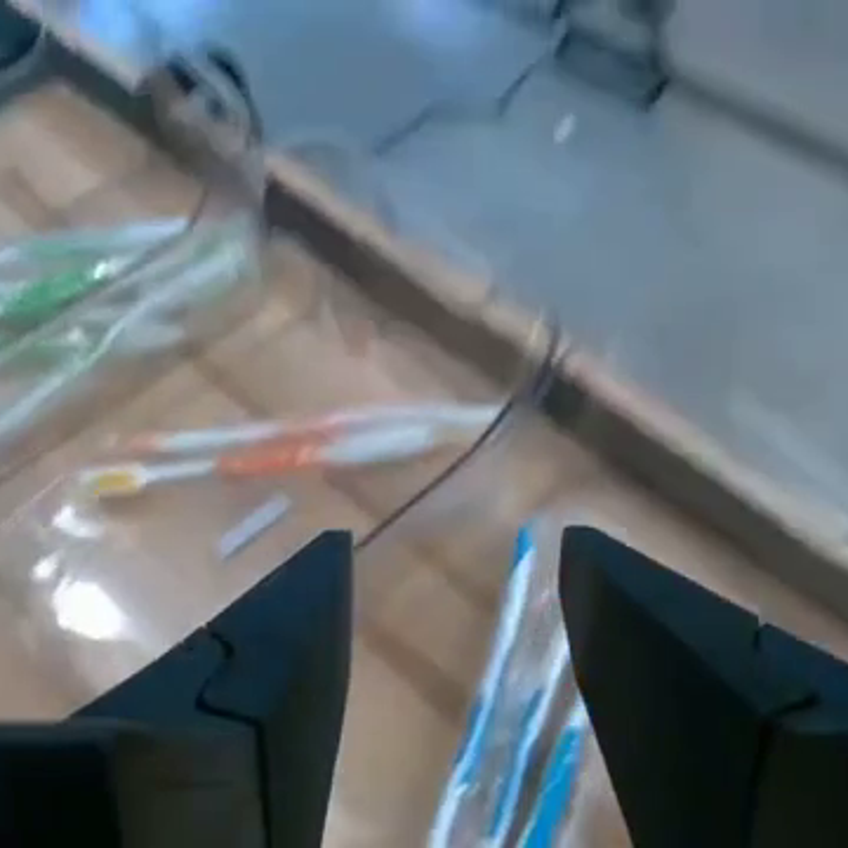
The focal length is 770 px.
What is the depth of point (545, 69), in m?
1.831
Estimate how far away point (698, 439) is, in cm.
34.5
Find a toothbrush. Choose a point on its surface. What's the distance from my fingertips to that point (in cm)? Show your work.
Where the fingertips would meet: at (471, 552), depth ≈ 10.9 cm
Toothbrush: at (399, 444), depth ≈ 36.6 cm
Forward = object depth - fingertip depth = 36.6 - 10.9 = 25.7 cm
Right of the fingertips ≈ -0.9 cm
Down from the fingertips ≈ -0.8 cm
Total distance = √(forward² + right² + down²) = √(25.7² + (-0.9)² + (-0.8)²) = 25.7 cm
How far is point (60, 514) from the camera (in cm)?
36.9
